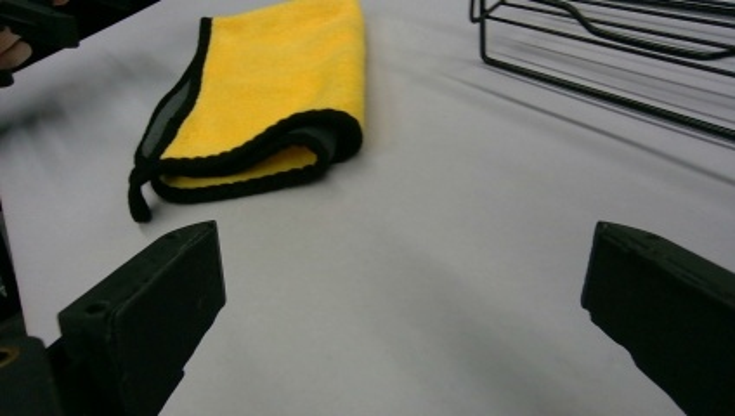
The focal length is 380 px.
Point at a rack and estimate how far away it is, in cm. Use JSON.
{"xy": [607, 52], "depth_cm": 24.0}
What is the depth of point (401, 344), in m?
0.156
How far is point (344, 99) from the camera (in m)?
0.222
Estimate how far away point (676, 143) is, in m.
0.187
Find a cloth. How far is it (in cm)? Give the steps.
Position in the image: (267, 85)
Opposite edges: (147, 126), (365, 73)
Size in the image = √((365 − 147)² + (126 − 73)²) = 224 px
Real size ≈ 15.7 cm
Depth = focal length × real size / size in the image = 380 × 15.7 / 224 = 26.6 cm
